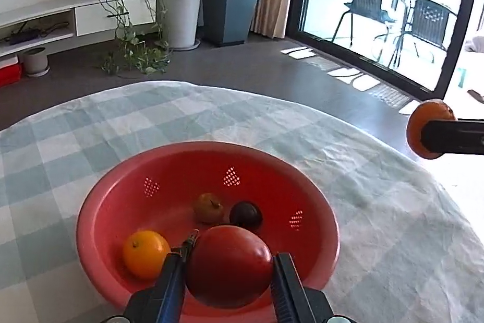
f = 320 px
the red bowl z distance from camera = 11.1 inches.
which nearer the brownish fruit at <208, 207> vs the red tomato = The red tomato.
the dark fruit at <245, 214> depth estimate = 11.5 inches.
